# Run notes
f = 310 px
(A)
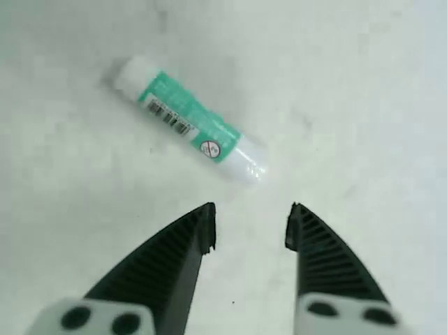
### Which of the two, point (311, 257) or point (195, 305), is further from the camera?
Point (195, 305)

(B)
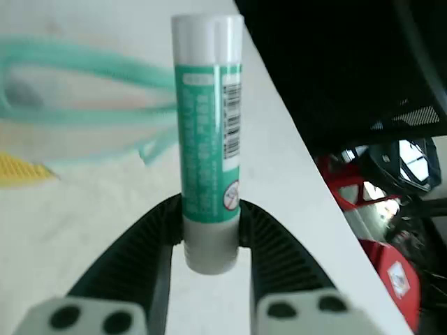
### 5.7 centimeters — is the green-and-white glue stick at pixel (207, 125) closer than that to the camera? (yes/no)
No

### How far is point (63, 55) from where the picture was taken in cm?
35.2 centimeters

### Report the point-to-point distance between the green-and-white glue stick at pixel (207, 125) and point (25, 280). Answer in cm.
27.0 centimeters

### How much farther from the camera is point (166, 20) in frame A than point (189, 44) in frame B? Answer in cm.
5.3 centimeters

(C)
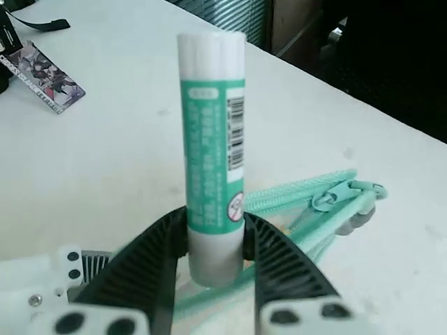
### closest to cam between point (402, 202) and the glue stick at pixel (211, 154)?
The glue stick at pixel (211, 154)

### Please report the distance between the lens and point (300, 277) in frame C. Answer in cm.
9.2 centimeters

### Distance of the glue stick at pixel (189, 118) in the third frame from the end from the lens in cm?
15.2 centimeters

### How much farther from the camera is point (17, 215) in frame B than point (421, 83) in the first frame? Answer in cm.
11.4 centimeters

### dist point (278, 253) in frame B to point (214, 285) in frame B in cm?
30.1 centimeters

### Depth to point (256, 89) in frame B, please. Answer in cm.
51.7 centimeters

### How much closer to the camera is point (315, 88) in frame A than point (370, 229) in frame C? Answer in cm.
18.0 centimeters

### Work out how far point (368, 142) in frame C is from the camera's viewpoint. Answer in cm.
41.8 centimeters

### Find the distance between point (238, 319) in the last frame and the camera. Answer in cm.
29.0 centimeters

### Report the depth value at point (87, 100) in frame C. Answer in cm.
44.4 centimeters

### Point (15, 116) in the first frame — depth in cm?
14.9 centimeters

